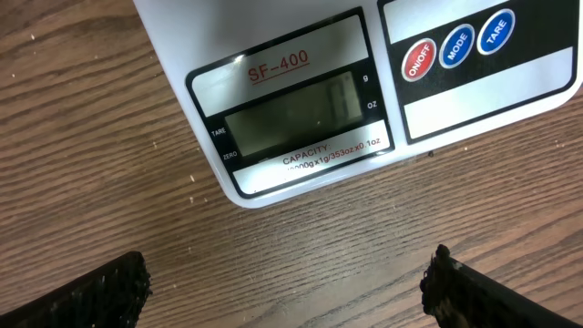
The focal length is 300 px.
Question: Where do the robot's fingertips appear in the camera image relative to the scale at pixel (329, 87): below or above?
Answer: below

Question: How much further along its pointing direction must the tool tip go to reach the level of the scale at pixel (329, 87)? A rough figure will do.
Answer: 4 centimeters

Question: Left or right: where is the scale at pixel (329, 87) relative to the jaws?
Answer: right

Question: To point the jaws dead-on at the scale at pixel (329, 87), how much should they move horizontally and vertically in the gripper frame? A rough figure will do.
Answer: right: 1 centimeter; up: 5 centimeters

